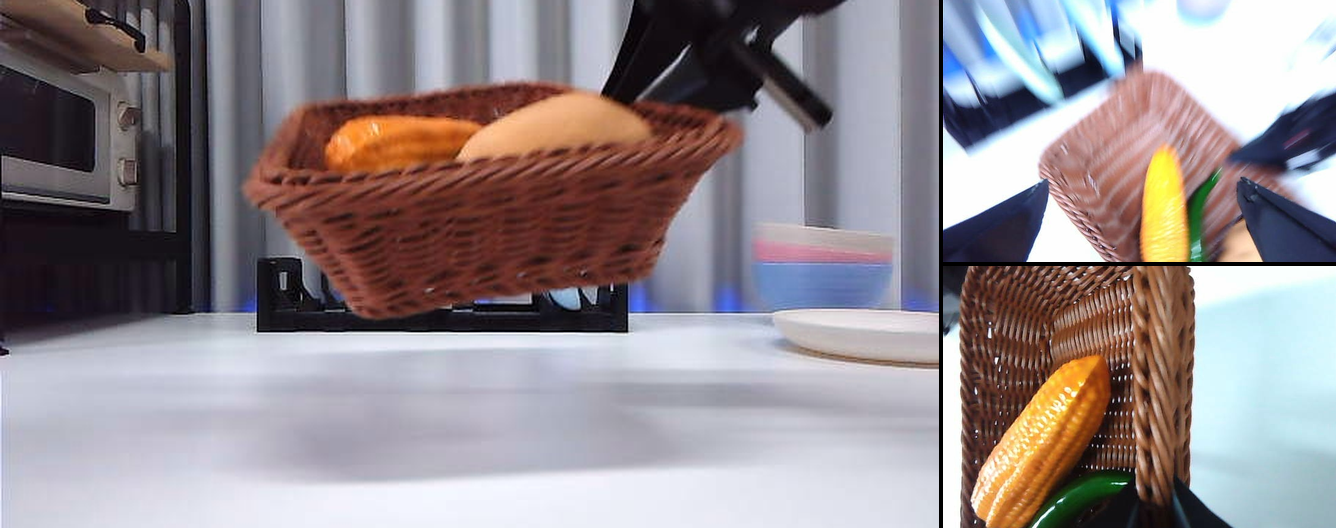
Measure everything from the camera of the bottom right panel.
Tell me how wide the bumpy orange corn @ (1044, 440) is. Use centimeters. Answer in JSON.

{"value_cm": 4.3}

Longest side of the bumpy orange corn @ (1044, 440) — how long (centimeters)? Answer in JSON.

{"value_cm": 12.5}

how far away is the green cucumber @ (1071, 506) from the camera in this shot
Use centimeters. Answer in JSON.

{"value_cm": 17.8}

